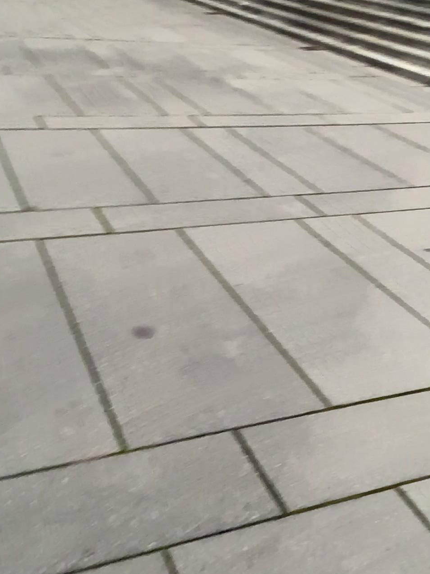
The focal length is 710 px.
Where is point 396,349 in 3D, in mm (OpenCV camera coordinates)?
(764, 264, 3002)

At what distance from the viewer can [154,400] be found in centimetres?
256

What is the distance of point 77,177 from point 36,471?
265cm

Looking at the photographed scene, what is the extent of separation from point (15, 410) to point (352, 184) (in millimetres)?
3101

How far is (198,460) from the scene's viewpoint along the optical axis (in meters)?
2.30

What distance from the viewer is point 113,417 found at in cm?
245

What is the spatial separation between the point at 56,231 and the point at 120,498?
6.43ft

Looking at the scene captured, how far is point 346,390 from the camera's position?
2.71 metres

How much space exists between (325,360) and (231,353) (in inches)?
15.0

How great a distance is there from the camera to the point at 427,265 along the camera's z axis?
3.78 meters

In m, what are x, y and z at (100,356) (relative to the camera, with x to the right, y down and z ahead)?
(-0.44, 0.26, 2.78)

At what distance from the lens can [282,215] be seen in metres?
4.27

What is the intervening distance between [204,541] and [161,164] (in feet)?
10.8

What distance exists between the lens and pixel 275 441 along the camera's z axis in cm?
242

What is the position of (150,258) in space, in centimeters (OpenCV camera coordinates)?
(-32, -14, 359)

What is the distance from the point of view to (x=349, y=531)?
2079 mm

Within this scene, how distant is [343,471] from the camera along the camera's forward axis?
7.57ft
